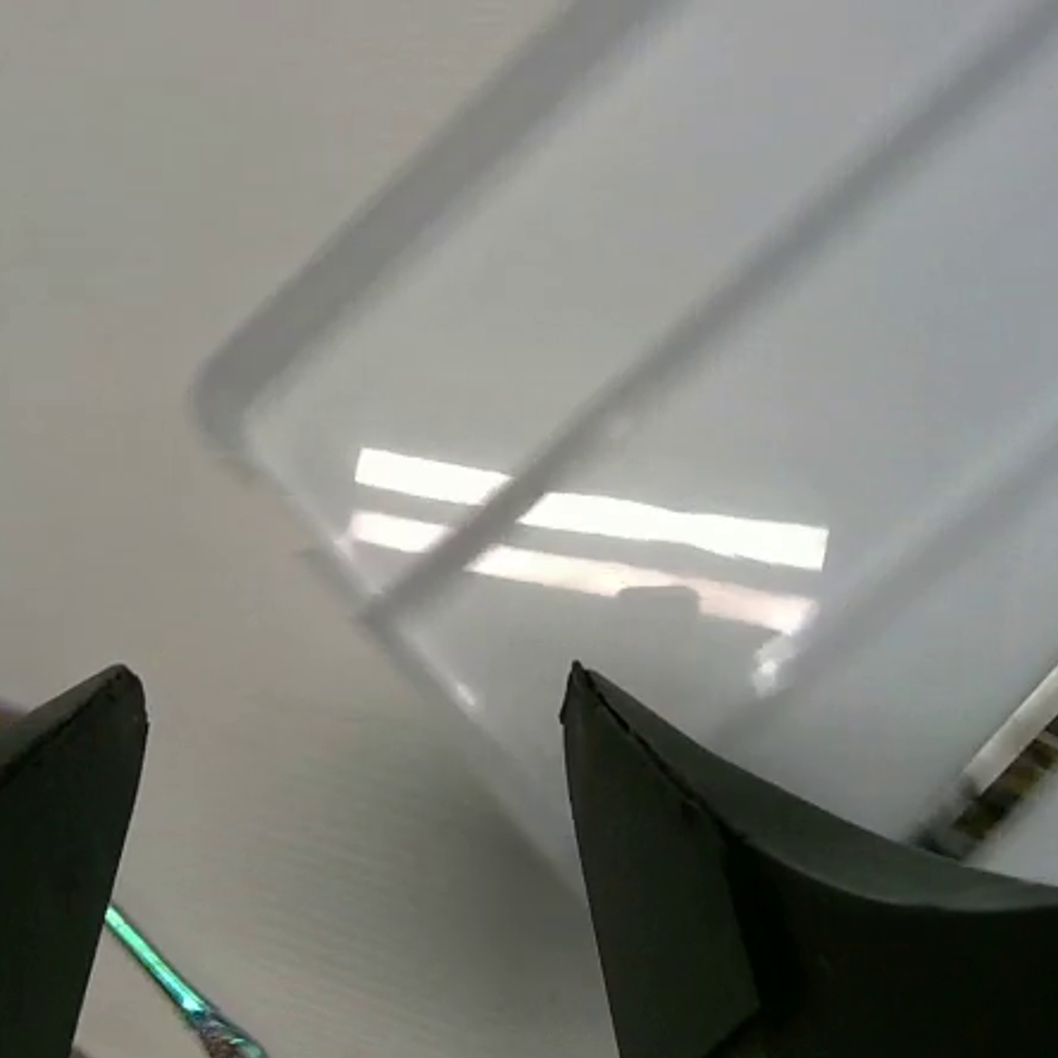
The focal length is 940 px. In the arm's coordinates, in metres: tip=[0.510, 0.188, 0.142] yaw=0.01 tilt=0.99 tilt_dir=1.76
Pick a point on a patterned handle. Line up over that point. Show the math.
Patterned handle: at (1035, 751)
Where the gripper would land: (483, 678)
Offset right in the picture ≈ 0.138 m
Offset up in the picture ≈ -0.017 m
Picture right, in the arm's axes = (cos(yaw), sin(yaw)) = (cos(0.01), sin(0.01)) = (1.000, 0.010)
Picture up, in the arm's axes = (-sin(yaw), cos(yaw)) = (-0.010, 1.000)
Move = offset right · picture right + offset up · picture up = 0.138 · (1.000, 0.010) + (-0.017) · (-0.010, 1.000) = (0.138, -0.016) m
Target = tip + move = (0.510, 0.188) + (0.138, -0.016) = (0.648, 0.172) m
Length of the move = √(0.138² + (-0.016)²) = 0.139 m
Lined up already (within 0.02 m)? 0.139 ≥ 0.02, so no
